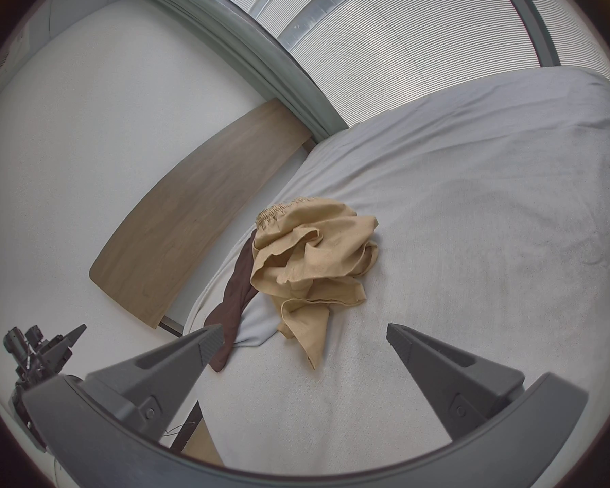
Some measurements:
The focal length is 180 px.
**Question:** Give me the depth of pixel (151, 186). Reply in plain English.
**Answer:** Pixel (151, 186) appears at a camera distance of 64.6 centimetres.

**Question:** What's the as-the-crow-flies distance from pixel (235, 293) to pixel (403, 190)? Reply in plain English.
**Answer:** The 3D distance between pixel (235, 293) and pixel (403, 190) comes to 47.0 centimetres.

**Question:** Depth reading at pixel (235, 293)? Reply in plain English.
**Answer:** By my estimate, pixel (235, 293) is 44.4 centimetres from the camera.

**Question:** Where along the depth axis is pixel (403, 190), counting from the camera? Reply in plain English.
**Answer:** Pixel (403, 190) sits 32.5 centimetres from the camera.

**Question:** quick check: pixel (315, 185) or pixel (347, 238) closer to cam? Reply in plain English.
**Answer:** Weighing pixel (315, 185) against pixel (347, 238) for camera distance, the nearer is pixel (347, 238).

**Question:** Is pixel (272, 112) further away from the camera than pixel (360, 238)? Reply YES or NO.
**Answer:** YES.

